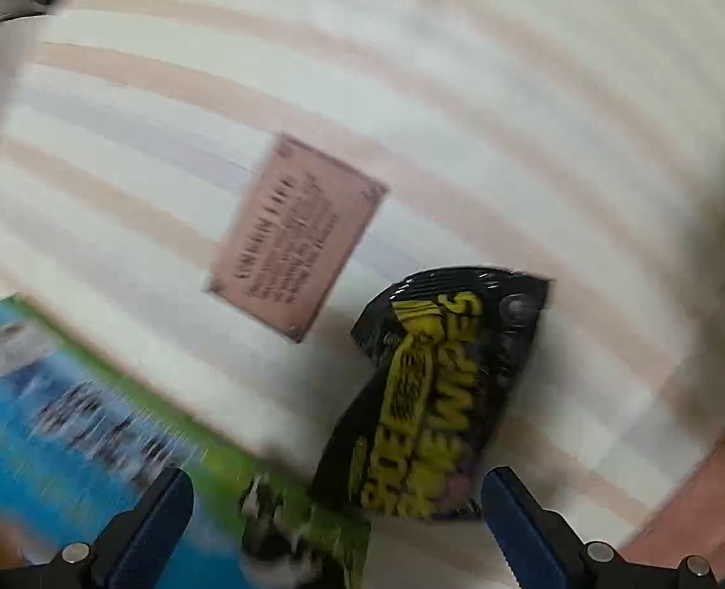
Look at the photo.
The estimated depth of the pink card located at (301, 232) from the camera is 13 cm.
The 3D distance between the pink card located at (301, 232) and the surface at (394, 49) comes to 7 cm.
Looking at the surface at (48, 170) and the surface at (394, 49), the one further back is the surface at (48, 170).
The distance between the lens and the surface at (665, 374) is 12 cm.
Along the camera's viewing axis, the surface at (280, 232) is 13 cm out.
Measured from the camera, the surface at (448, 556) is 15 cm away.
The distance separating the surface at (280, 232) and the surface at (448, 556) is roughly 16 cm.
